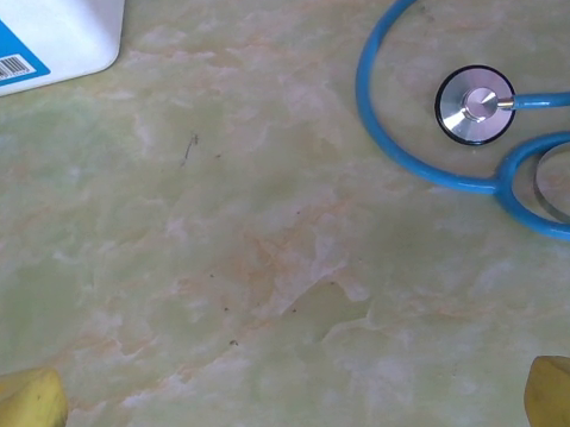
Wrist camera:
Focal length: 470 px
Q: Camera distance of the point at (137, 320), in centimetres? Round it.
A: 27 centimetres
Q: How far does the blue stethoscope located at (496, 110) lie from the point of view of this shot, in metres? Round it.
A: 0.26 metres
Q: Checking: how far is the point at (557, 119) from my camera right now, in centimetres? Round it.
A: 27 centimetres
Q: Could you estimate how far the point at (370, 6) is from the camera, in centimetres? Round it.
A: 34 centimetres
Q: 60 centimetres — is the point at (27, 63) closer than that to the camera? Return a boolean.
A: true
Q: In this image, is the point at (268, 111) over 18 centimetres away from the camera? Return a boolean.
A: true
